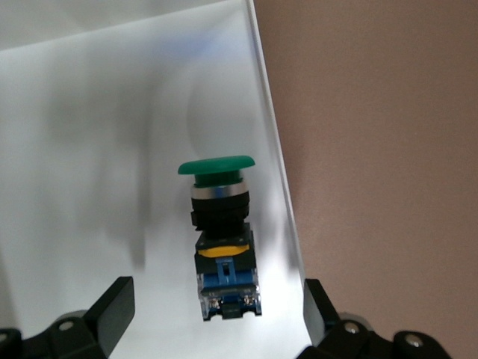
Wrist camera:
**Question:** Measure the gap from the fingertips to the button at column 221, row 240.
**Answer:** 1.5 in

